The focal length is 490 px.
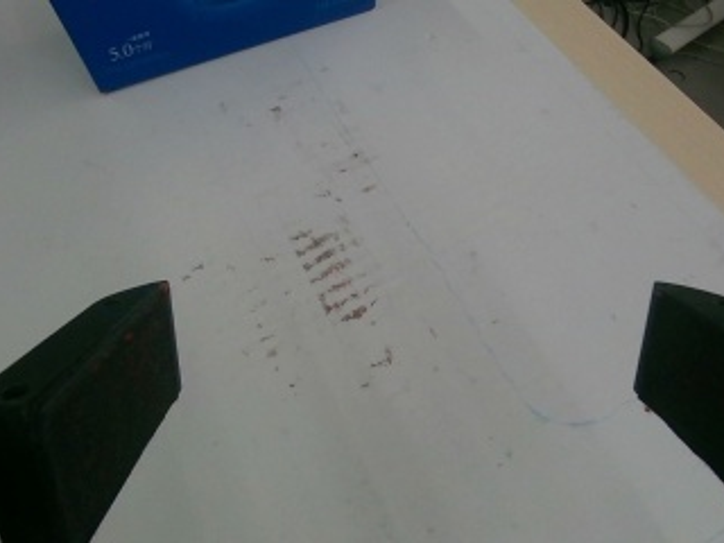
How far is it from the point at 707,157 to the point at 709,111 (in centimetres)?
122.5

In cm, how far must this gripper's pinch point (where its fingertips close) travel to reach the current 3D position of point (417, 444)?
17.8

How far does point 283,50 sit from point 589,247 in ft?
0.950

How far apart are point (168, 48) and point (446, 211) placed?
0.250 meters

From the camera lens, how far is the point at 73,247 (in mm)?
319

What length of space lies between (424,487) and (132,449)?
21.1cm

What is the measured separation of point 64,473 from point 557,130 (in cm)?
39.3

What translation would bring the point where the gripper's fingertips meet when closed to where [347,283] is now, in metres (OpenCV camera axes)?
(-0.017, 0.000, 0.199)

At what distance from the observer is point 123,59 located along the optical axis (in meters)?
0.369

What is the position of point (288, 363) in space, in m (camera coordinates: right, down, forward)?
(-0.043, 0.054, 0.286)

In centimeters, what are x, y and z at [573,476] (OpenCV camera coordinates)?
(11.3, 10.9, 26.1)

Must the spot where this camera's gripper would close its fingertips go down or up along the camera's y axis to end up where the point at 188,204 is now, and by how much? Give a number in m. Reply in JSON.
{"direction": "up", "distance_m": 0.054}

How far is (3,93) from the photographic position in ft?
1.258

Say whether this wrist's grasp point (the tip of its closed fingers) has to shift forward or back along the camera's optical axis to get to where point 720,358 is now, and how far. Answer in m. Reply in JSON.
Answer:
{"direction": "back", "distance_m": 0.035}

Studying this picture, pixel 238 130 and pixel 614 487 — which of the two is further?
pixel 238 130

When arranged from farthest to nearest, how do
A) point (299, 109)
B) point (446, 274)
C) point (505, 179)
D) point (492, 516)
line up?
point (299, 109) > point (505, 179) > point (446, 274) > point (492, 516)

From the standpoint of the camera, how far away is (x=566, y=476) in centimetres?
26.1

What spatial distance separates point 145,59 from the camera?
1.237 ft

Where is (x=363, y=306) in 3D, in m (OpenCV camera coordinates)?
(0.001, 0.022, 0.305)

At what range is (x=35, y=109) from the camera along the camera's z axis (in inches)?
14.77

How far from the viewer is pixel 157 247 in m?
0.320

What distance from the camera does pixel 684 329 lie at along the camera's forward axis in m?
0.084

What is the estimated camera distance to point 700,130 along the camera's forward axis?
1.301 feet

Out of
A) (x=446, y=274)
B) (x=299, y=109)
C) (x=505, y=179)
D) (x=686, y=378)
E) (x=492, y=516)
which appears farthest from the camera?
(x=299, y=109)

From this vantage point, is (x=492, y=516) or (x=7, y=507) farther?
(x=492, y=516)

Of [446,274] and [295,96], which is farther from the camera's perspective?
[295,96]

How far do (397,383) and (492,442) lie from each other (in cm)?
6.0
